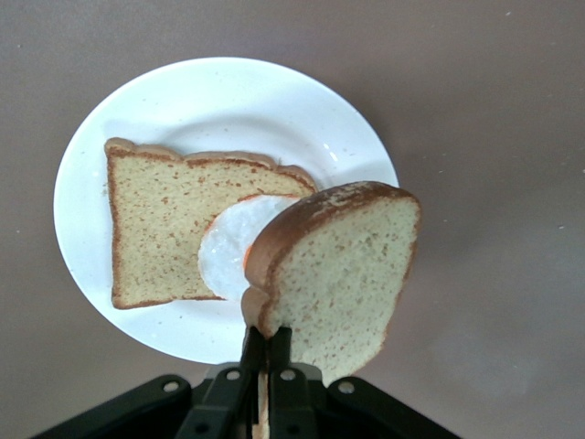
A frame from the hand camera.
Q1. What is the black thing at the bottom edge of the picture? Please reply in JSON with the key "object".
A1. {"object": "gripper"}

Q2. Work out how far the bread slice near column 155, row 219 is from the camera's viewpoint.
A2. The camera is 8.7 inches from the bread slice near column 155, row 219.

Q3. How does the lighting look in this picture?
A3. The light is soft and fairly even, with a slightly dull, washed-out look.

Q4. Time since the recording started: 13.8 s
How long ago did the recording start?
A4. 13.8 s

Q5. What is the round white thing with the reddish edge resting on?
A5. a slice of bread

